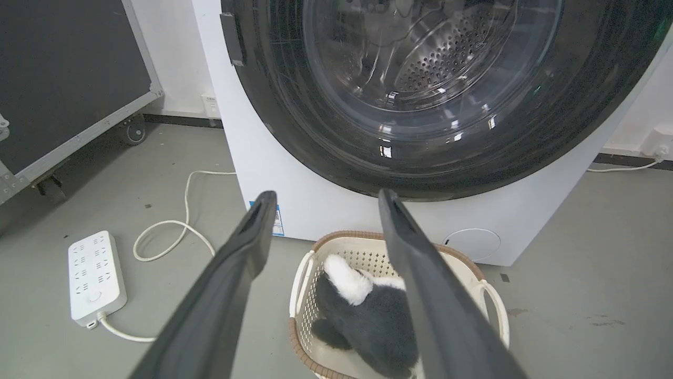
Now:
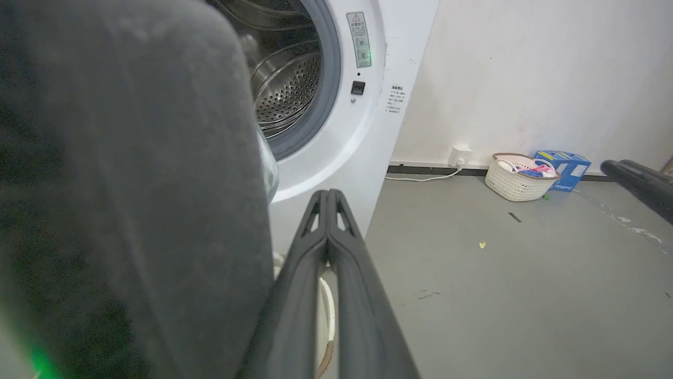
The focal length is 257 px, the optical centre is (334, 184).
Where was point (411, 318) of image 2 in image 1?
[583, 347]
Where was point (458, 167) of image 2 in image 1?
[657, 158]
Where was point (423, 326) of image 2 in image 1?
[599, 361]
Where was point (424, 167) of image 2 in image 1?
[602, 153]
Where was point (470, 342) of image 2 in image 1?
out of view
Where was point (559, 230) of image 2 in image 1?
out of view
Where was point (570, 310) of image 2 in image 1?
out of view
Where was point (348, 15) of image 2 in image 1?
out of view
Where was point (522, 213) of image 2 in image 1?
out of view
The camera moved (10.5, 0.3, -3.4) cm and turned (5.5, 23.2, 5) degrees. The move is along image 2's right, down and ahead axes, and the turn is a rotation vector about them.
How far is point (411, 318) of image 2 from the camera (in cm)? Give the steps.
In image 1: (583, 347)
Lens distortion: too large to triangulate
Depth by eye ≈ 62.1 cm
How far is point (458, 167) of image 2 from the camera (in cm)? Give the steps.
In image 1: (657, 158)
Lens distortion: too large to triangulate
Depth by eye ≈ 123.0 cm
